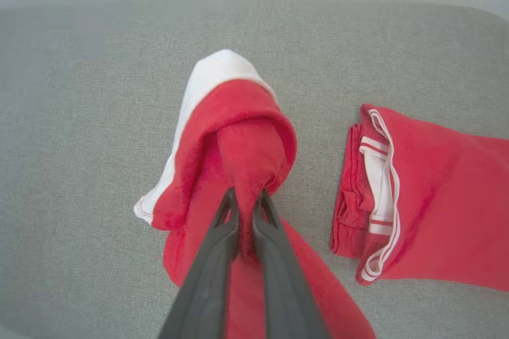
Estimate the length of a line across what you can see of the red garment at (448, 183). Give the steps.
Actual size ≈ 14.4 cm
Edges: (442, 279), (452, 130)
Apparent size = sqrt((452 - 442)^2 + (279 - 130)^2) = 149 px
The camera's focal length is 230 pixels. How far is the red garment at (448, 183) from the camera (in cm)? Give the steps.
Distance = focal length * actual size / apparent size = 230 * 14.4 / 149 = 22.2 cm
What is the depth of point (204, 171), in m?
0.117
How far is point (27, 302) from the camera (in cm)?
24.7
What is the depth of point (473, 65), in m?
0.280
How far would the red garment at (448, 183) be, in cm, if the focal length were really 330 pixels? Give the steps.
Distance = focal length * actual size / apparent size = 330 * 14.4 / 149 = 31.9 cm
